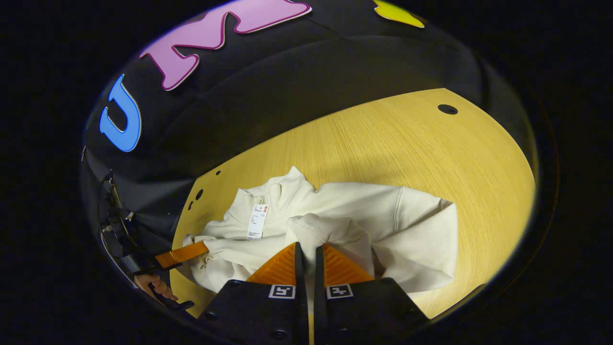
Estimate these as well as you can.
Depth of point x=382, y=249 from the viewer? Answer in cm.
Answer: Approximately 13.3 cm
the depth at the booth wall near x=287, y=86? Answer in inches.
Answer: Approximately 11.4 in
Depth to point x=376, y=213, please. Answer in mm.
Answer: Approximately 182 mm
